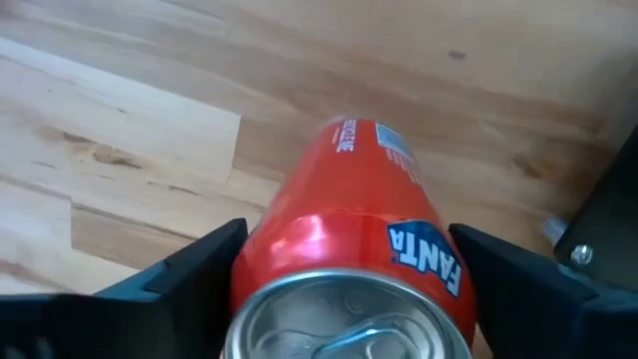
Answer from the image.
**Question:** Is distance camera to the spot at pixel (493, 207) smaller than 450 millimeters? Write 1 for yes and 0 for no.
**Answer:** 1

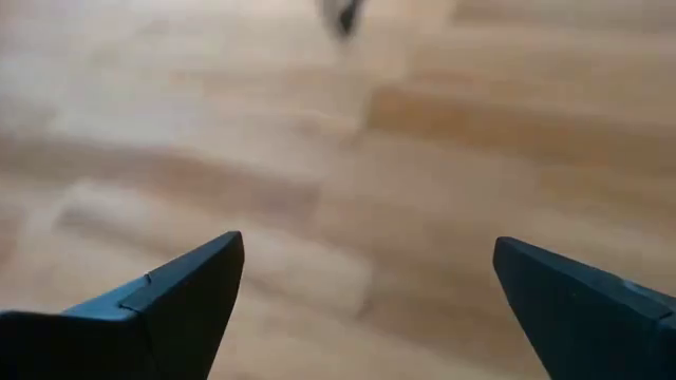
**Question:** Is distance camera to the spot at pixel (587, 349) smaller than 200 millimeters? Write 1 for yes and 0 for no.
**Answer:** 1

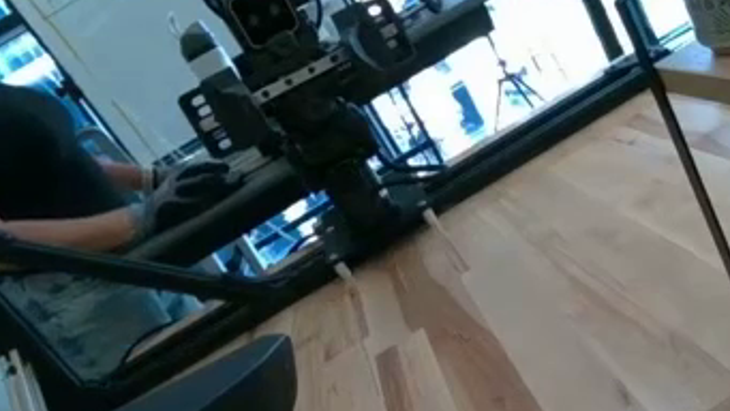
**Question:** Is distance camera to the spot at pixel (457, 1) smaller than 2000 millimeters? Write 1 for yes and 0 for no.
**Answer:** 1

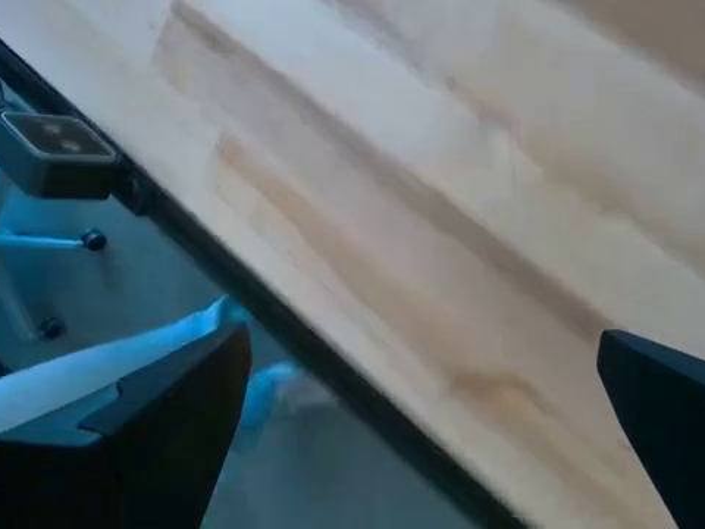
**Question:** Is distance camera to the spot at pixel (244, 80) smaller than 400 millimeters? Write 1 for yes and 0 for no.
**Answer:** 1

